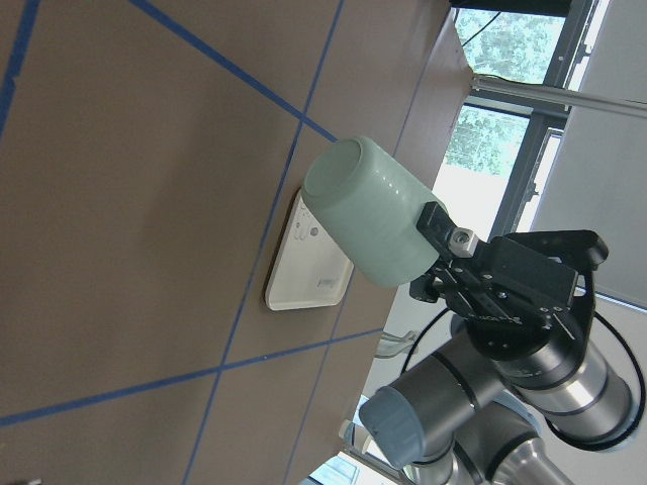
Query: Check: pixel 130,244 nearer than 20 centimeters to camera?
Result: no
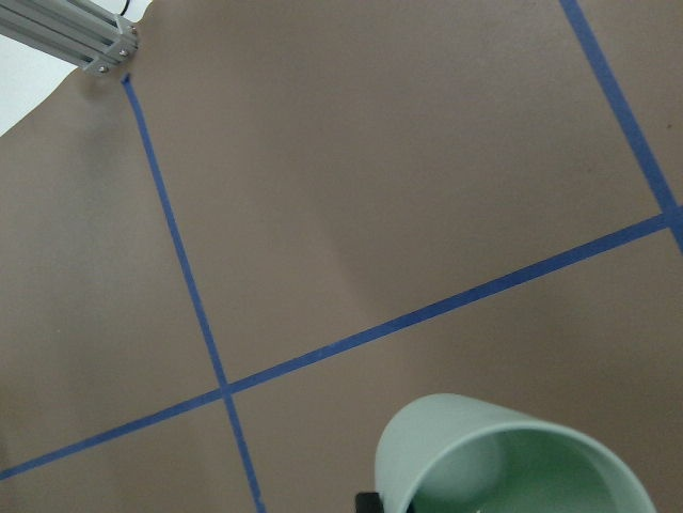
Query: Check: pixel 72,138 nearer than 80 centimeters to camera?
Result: yes
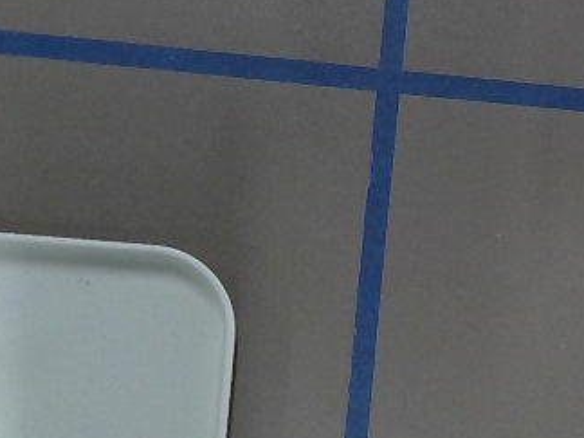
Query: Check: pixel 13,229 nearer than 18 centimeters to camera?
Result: no
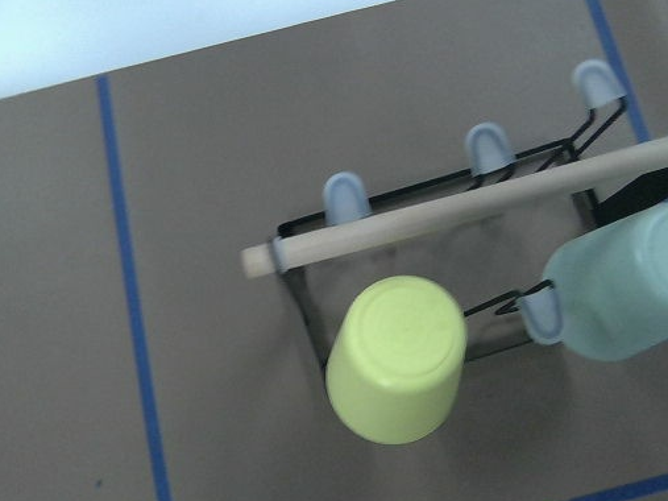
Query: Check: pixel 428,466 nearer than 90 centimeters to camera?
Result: yes
